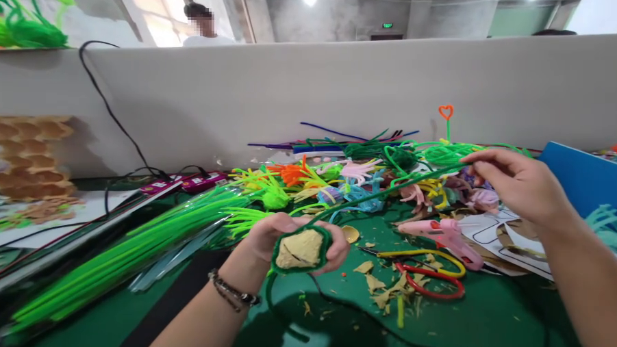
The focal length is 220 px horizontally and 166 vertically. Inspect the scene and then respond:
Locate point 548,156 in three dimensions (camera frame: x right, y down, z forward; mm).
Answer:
(530, -52, 399)

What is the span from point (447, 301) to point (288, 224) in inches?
10.41

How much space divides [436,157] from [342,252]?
0.330 meters

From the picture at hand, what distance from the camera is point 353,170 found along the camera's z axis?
0.456 metres

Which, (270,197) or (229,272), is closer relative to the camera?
(229,272)

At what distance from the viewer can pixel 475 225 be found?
35.4cm

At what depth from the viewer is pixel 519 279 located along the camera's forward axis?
26.2 cm

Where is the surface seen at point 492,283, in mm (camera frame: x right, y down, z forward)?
(258, 206, 267)

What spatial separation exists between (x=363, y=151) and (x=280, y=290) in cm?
38.4

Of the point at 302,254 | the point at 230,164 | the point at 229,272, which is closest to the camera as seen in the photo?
the point at 302,254

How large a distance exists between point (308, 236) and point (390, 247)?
0.805 feet

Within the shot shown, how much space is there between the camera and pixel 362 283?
12.01 inches

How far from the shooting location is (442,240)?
29.6 cm

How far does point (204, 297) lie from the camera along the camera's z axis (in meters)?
0.224

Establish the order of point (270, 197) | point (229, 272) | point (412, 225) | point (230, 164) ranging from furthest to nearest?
1. point (230, 164)
2. point (270, 197)
3. point (412, 225)
4. point (229, 272)

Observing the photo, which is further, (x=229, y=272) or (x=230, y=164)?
(x=230, y=164)

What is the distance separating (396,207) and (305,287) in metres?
0.265

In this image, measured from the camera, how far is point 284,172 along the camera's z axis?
1.606 ft

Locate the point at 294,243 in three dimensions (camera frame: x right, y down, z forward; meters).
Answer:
(-0.010, 0.074, 0.179)

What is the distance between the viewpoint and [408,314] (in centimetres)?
25.4

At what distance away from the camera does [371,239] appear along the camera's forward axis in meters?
0.379

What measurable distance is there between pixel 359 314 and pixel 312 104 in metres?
0.914
